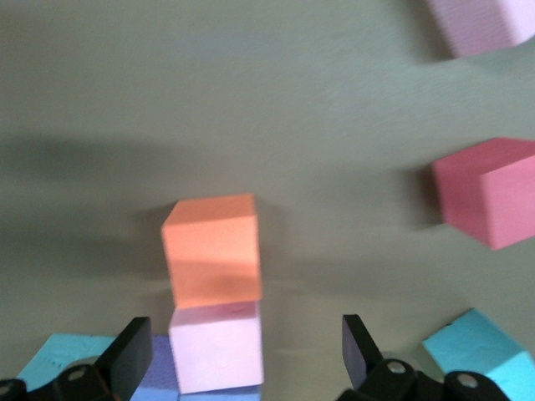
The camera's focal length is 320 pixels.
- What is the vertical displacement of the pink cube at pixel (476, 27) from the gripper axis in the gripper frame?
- 6.7 in up.
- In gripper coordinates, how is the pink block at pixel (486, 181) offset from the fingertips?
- 6.2 in right / 2.6 in up / 2.3 in forward.
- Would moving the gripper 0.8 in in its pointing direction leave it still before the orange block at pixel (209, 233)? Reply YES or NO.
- YES.
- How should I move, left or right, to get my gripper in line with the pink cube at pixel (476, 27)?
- Right.
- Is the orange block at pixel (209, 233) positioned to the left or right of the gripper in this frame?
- Left.
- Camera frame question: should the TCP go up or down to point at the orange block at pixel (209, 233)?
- Up.
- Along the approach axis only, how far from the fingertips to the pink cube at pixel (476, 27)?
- 2.7 in.
